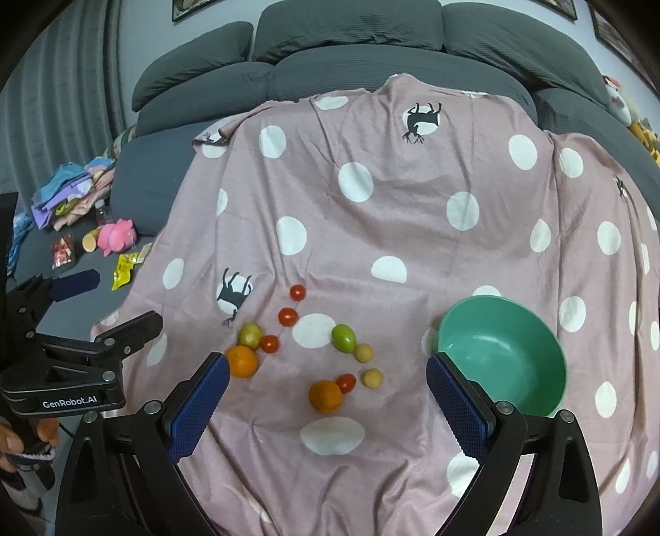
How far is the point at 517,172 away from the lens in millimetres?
332

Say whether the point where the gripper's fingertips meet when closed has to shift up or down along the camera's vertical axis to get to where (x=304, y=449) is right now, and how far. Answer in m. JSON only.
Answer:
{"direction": "down", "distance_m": 0.140}

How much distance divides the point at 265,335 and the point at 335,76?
0.595 meters

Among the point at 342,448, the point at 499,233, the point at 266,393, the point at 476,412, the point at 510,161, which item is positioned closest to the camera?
the point at 476,412

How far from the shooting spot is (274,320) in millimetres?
415

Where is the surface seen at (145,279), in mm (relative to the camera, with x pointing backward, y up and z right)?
(-462, 7, -410)

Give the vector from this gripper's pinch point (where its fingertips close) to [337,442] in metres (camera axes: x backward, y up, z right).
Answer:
(-0.101, -0.132, 0.008)

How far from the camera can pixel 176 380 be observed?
0.307 metres

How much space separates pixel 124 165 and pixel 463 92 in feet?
3.507

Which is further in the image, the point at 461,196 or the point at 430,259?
the point at 430,259

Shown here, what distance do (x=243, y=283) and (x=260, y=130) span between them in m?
0.317

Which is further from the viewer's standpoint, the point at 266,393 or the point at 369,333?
the point at 369,333

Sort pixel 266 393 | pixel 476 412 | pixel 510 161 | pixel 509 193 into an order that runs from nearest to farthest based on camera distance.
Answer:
pixel 476 412
pixel 266 393
pixel 510 161
pixel 509 193

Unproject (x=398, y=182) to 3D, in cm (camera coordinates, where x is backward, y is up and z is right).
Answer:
(-40.1, 17.3, 12.0)

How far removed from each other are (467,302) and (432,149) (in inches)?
10.45

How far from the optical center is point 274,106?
46.4 centimetres

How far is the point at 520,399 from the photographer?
0.864 ft

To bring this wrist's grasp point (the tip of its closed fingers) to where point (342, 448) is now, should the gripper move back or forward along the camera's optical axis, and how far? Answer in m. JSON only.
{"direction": "forward", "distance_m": 0.093}

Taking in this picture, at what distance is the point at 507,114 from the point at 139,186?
0.979m

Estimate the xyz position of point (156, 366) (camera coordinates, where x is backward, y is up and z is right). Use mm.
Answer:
(-321, -134, -275)

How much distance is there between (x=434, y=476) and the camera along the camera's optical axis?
0.206 metres

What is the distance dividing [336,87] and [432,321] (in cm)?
55.0

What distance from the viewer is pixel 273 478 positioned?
0.692ft

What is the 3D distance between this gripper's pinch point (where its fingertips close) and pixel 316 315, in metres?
0.296

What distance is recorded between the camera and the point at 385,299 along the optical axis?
422mm

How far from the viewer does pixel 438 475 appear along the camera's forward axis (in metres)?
0.207

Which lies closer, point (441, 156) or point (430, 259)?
point (441, 156)
